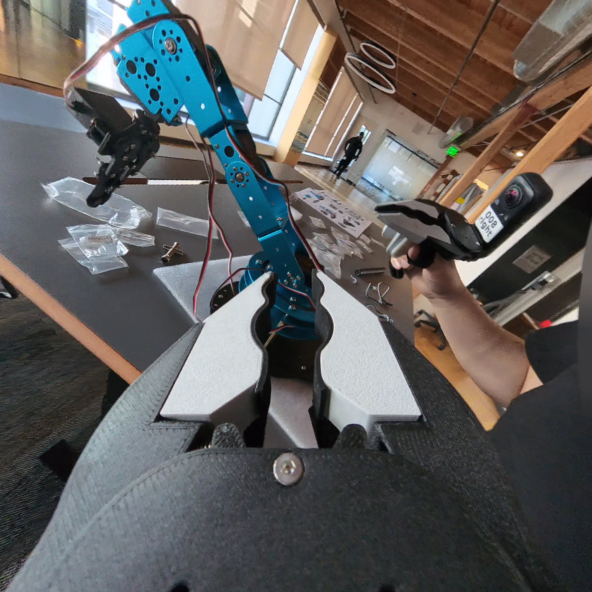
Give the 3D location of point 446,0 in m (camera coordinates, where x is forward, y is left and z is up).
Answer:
(3.607, -2.178, 4.296)

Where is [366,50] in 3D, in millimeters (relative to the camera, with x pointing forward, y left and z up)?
(3951, -1126, 3902)

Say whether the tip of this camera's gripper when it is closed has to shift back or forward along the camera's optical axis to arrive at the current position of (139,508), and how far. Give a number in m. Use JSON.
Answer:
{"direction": "back", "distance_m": 0.108}

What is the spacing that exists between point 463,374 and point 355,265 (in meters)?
3.015

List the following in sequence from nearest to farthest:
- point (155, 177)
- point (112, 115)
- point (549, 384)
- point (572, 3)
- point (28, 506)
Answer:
1. point (112, 115)
2. point (549, 384)
3. point (155, 177)
4. point (28, 506)
5. point (572, 3)

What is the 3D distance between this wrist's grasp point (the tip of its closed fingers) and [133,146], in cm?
19.6

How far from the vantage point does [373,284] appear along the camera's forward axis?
625 millimetres

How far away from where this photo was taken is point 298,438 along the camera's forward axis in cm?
23.3

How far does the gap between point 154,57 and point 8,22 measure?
302.9 cm

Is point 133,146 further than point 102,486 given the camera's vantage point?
Yes

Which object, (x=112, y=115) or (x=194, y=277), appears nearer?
(x=112, y=115)

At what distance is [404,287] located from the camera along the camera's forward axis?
72.8cm

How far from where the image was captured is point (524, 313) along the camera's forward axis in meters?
4.411

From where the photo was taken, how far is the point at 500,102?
465.9 centimetres

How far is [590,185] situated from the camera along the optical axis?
3813 mm

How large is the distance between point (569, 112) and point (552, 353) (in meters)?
3.179

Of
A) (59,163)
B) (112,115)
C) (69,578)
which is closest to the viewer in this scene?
(69,578)

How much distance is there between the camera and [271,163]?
3.640ft

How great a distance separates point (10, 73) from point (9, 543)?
2977mm

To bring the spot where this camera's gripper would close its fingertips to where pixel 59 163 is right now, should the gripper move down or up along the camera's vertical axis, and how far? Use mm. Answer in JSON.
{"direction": "up", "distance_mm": 184}

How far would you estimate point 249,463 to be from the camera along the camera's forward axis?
51 mm

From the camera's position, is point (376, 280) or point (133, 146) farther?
point (376, 280)

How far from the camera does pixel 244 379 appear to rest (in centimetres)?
7.3

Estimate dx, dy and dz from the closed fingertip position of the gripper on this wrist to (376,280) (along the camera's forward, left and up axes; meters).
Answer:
(0.501, -0.212, 0.027)

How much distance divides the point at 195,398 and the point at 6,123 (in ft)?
1.952

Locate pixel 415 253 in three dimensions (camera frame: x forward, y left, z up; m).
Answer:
(0.317, -0.153, 0.054)
